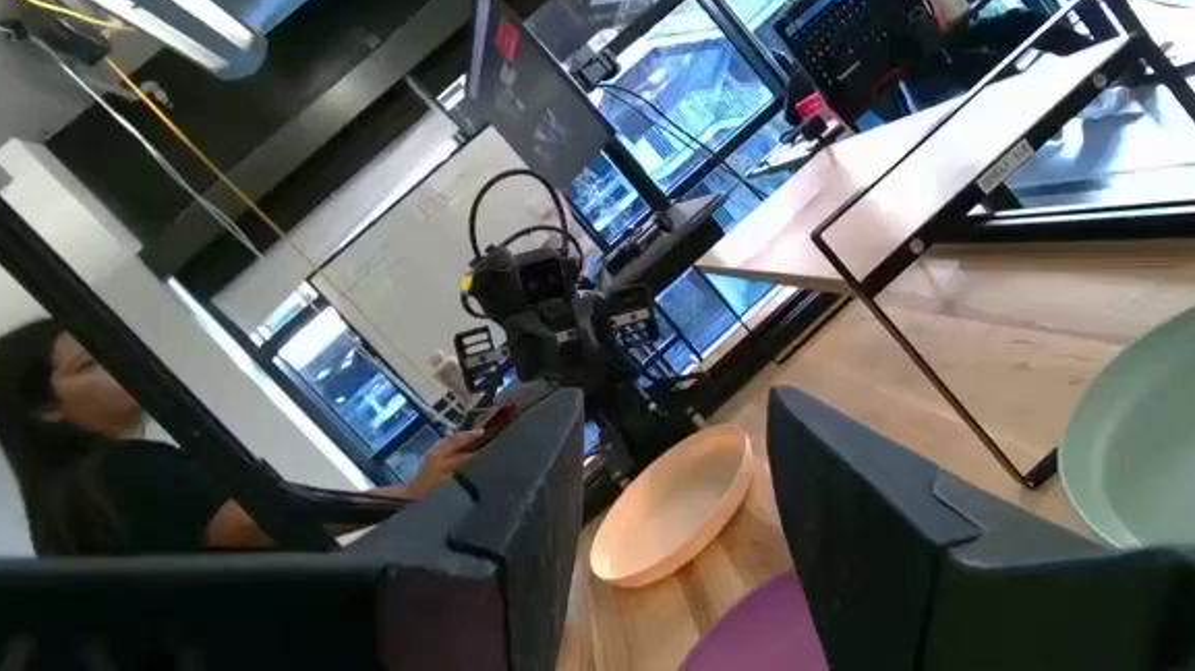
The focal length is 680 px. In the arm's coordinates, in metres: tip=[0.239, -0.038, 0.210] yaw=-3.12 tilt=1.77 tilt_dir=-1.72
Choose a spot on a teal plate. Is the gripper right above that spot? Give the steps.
Teal plate: pixel (1164, 446)
Where the gripper would land: below the picture
Gap right in the picture ≈ 0.146 m
Gap up in the picture ≈ 0.203 m
Picture right, in the arm's axes = (cos(yaw), sin(yaw)) = (cos(-3.12), sin(-3.12)) = (-1.000, -0.022)
Picture up, in the arm's axes = (-sin(yaw), cos(yaw)) = (0.022, -1.000)
Move = gap right · picture right + gap up · picture up = 0.146 · (-1.000, -0.022) + 0.203 · (0.022, -1.000) = (-0.142, -0.206) m
Goal = tip + move = (0.239, -0.038) + (-0.142, -0.206) = (0.097, -0.244) m
Distance to move = √((-0.142)² + (-0.206)²) = 0.250 m
Lined up (within 0.02 m)? 0.250 ≥ 0.02, so no
